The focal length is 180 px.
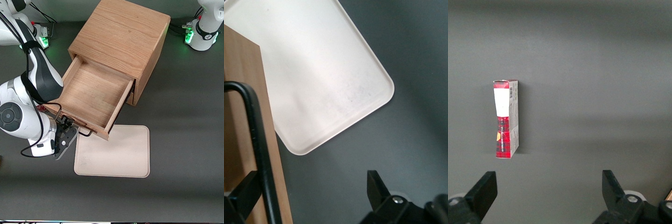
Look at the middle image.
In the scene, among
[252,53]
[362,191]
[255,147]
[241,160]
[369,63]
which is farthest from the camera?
[362,191]

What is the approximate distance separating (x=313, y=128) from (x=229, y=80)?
0.841 ft

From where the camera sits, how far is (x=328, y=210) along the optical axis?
16.59 inches

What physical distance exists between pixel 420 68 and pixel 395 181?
246 millimetres

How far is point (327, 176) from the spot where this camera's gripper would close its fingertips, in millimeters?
278

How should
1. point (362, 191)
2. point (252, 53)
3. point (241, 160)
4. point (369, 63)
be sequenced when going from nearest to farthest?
point (241, 160)
point (252, 53)
point (369, 63)
point (362, 191)

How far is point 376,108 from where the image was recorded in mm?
388

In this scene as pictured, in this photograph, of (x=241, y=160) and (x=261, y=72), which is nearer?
(x=241, y=160)

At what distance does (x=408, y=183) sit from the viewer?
40.0 centimetres

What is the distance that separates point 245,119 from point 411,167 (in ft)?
1.17

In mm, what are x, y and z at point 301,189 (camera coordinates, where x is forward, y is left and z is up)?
(422, 83, -185)

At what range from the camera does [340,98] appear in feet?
1.28

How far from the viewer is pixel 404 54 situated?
1.227 feet

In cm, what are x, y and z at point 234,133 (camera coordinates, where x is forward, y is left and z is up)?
(15.3, 9.0, -1.9)

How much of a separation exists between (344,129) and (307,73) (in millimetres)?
147

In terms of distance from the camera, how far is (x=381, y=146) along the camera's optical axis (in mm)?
397

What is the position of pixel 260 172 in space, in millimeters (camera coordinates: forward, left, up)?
(132, 57, -46)

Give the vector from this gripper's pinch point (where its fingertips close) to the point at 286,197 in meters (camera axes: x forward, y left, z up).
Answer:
(0.067, 0.042, -0.054)

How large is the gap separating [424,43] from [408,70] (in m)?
0.06

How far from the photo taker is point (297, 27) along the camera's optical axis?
38.3 centimetres

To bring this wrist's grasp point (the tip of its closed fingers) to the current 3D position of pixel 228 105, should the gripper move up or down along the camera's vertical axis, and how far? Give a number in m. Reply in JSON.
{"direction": "up", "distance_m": 0.059}

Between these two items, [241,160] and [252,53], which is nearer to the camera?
[241,160]

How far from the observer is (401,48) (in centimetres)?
37.3

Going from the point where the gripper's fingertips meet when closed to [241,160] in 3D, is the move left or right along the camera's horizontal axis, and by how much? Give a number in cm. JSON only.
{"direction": "left", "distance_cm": 6.4}

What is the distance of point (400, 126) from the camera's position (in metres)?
0.39

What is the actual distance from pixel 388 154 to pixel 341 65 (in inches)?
8.51
